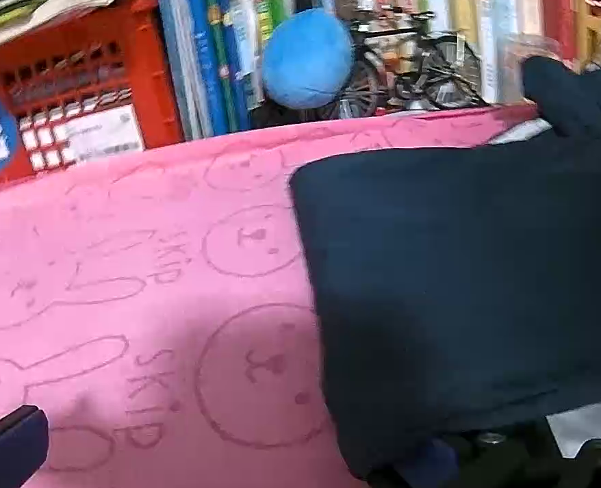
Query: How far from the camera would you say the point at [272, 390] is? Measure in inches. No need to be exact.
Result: I'd estimate 7 inches.
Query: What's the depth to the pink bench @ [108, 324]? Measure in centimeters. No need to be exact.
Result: Depth: 21 centimeters.
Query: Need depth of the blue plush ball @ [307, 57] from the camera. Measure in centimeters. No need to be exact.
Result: Around 35 centimeters.
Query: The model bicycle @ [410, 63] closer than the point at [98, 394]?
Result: nope
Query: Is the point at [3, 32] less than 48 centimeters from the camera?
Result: yep
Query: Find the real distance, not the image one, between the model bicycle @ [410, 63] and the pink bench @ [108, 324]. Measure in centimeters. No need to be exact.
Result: Around 33 centimeters.
